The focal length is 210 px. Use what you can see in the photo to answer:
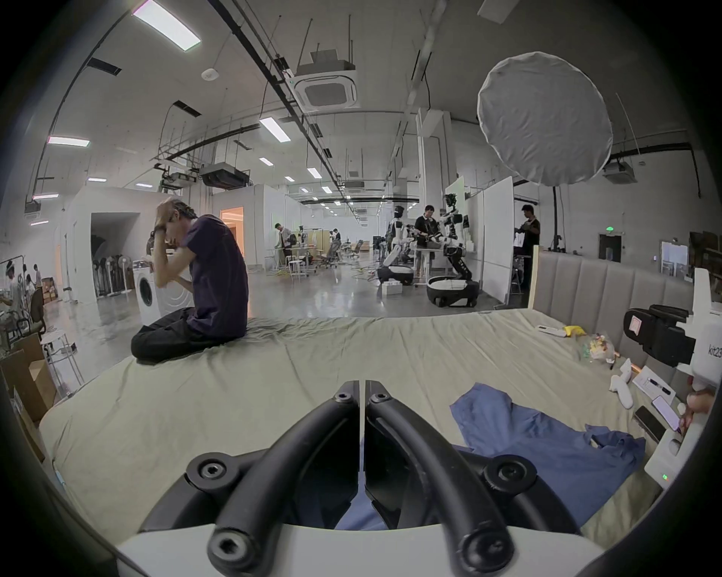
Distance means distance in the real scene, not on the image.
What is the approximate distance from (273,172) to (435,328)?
26.155ft

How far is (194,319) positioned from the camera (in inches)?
27.42

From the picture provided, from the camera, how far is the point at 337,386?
1.695 feet

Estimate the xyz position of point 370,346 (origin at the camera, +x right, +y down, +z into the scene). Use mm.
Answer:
(32, 203, 748)

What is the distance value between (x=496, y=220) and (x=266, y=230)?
646.1 cm

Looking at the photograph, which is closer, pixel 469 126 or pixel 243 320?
pixel 243 320

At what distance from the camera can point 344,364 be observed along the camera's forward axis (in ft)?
2.047

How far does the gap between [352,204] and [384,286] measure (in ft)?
14.817

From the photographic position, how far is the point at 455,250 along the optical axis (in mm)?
2566

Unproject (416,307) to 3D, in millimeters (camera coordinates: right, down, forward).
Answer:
(746, 247, 2807)

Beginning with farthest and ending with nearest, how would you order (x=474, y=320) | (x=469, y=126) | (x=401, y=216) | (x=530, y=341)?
(x=469, y=126) > (x=401, y=216) > (x=474, y=320) > (x=530, y=341)

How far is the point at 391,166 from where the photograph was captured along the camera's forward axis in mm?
6707

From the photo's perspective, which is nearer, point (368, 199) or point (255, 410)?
point (255, 410)

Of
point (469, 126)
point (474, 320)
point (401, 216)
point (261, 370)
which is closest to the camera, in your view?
point (261, 370)

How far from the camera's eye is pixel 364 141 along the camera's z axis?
6.081m

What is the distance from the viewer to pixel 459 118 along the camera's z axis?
4.843 metres

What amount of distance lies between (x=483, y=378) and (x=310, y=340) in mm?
614

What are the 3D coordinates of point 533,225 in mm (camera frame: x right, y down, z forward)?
(3246, -1205, 3064)

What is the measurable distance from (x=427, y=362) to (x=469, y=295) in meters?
2.298

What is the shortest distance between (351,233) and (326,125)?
12.509ft

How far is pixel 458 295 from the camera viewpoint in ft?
8.437

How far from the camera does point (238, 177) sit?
568.8cm

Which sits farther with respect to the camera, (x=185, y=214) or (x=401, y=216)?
(x=401, y=216)
